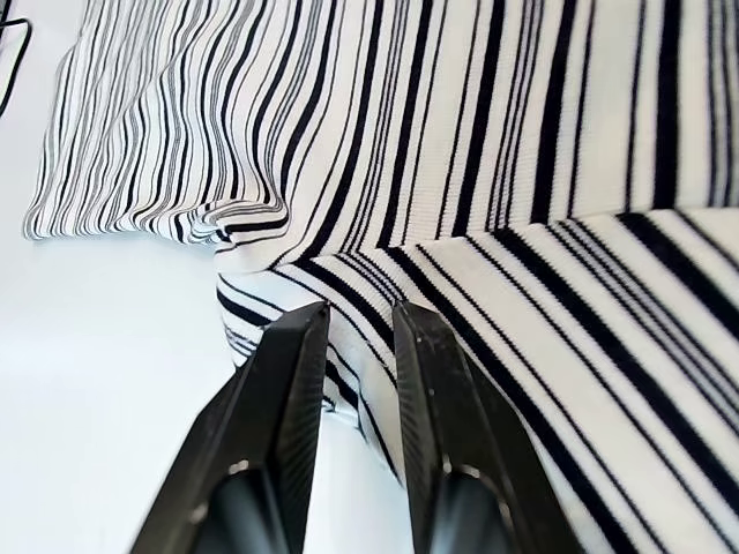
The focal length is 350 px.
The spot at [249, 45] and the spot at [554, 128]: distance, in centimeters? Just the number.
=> 14
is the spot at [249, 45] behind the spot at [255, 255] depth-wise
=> Yep.
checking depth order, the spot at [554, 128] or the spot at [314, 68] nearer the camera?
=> spot at [554, 128]
